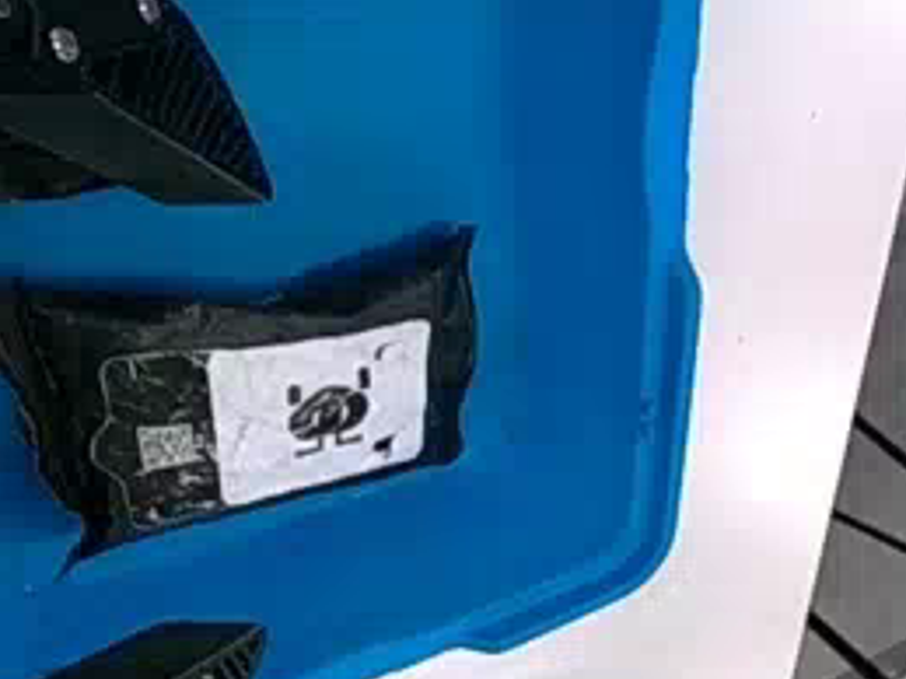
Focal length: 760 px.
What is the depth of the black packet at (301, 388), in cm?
21.9
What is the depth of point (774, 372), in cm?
38.2
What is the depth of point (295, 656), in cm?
23.8
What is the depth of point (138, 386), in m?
0.198
